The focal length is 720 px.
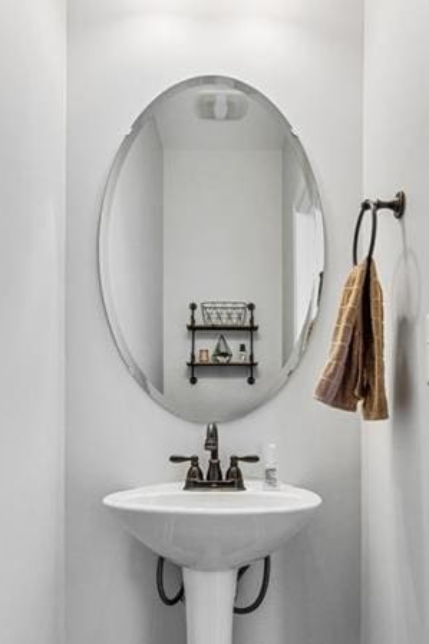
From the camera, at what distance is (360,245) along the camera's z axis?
1.86m

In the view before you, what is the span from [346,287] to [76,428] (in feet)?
2.57

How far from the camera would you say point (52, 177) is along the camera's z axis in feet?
5.82

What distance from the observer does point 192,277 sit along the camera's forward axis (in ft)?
6.21

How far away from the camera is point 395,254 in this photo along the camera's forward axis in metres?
1.57

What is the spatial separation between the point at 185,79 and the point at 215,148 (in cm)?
19

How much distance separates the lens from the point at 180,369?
6.11 feet

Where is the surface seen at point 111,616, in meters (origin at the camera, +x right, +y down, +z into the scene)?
(-0.27, 0.76, 1.81)

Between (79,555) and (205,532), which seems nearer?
(205,532)

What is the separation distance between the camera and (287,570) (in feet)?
5.99

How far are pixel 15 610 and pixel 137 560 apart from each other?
1.63 feet

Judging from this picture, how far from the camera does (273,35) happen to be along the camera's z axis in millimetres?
1937

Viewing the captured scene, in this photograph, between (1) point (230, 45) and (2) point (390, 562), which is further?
(1) point (230, 45)

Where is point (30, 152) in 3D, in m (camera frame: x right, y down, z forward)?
(-0.40, -0.36, 1.58)

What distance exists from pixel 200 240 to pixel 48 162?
429mm

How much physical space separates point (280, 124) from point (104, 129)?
0.46 metres

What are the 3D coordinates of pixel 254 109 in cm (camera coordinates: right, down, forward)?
(10, -55, 192)

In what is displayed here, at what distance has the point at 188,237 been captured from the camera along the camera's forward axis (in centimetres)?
191

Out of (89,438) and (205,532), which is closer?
(205,532)

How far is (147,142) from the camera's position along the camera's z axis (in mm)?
1924

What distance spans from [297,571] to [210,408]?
0.48m
